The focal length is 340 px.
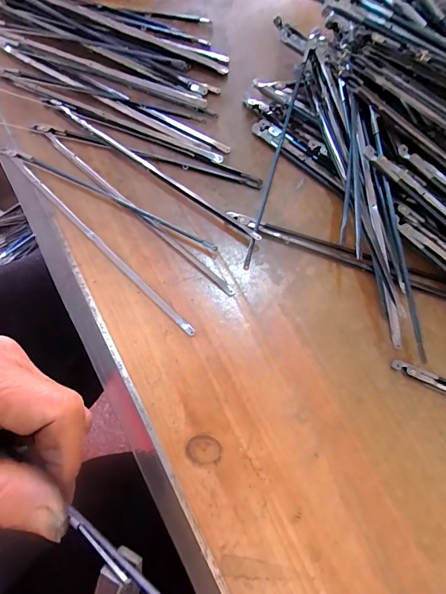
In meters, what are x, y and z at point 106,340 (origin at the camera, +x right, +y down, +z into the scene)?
(-0.074, 0.028, 0.213)

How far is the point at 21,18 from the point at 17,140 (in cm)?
9.8

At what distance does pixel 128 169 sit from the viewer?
0.782ft

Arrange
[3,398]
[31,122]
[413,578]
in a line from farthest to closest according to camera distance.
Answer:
[31,122], [413,578], [3,398]

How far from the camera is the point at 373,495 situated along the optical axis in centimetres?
19.3

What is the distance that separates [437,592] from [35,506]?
21.2 centimetres

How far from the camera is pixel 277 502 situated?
0.193 m

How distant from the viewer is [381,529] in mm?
189

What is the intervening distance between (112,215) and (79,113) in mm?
84

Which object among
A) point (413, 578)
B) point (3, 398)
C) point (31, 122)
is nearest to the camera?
point (3, 398)

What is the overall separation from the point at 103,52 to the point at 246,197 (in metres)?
0.157

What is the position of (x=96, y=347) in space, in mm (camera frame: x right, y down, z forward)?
(-80, 32, 213)

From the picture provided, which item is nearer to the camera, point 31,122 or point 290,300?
point 290,300

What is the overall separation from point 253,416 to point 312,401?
1.45 inches

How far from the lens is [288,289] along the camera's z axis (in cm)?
22.1

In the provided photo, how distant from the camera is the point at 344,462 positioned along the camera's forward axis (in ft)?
0.649

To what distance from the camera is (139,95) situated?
24.8 cm

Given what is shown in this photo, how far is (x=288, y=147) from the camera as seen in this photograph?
0.236m

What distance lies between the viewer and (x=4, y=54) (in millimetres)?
256

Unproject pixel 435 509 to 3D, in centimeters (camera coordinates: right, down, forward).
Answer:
(12.1, 12.1, 19.1)

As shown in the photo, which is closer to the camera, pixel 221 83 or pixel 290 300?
pixel 290 300

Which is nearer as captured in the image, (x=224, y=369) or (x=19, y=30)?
(x=224, y=369)

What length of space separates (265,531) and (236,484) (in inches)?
1.13
